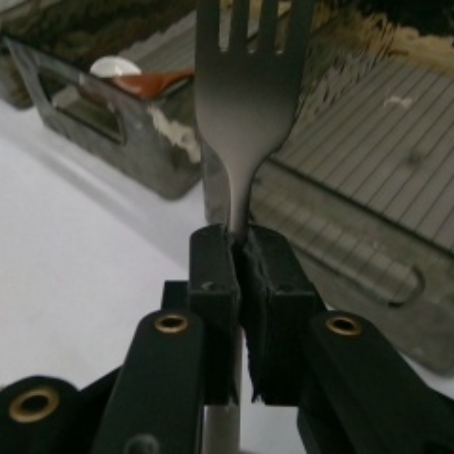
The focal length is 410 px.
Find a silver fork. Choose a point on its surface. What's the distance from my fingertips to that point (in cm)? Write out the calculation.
Where the fingertips would meet: pixel (225, 251), depth ~ 11.2 cm
Silver fork: pixel (246, 78), depth ~ 9.1 cm
Forward = object depth - fingertip depth = 9.1 - 11.2 = -2.1 cm
Right of the fingertips ~ 0.3 cm
Down from the fingertips ~ -4.0 cm
Total distance = sqrt(forward**2 + right**2 + down**2) = sqrt((-2.1)**2 + 0.3**2 + (-4.0)**2) = 4.5 cm
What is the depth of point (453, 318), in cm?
15.4
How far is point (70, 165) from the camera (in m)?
0.298
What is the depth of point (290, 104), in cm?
9.2
